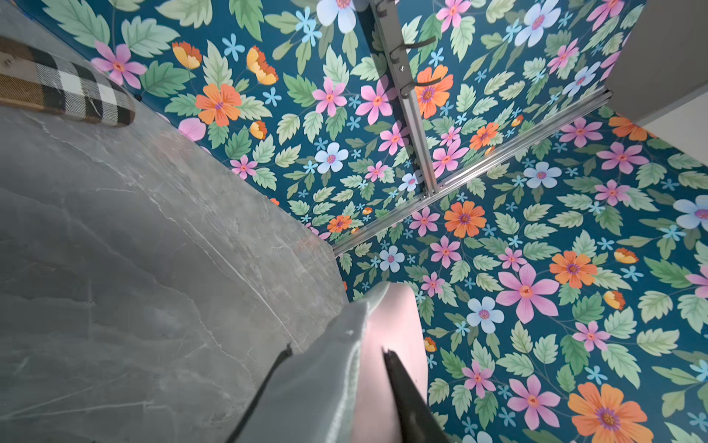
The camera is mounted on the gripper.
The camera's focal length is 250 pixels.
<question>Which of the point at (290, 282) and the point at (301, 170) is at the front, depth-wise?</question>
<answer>the point at (290, 282)</answer>
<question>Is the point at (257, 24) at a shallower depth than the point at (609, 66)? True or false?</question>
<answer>true</answer>
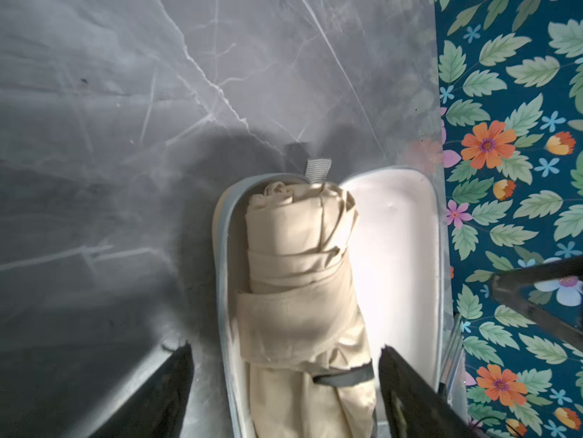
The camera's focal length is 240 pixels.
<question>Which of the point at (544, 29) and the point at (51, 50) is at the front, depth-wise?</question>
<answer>the point at (51, 50)</answer>
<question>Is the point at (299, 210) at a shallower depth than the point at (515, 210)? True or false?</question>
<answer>true</answer>
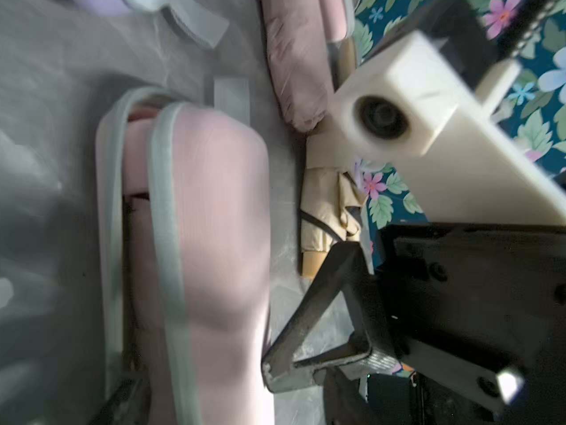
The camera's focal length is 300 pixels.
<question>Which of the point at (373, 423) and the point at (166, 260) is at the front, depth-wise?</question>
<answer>the point at (373, 423)</answer>
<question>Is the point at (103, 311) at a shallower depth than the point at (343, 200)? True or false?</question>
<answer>true</answer>
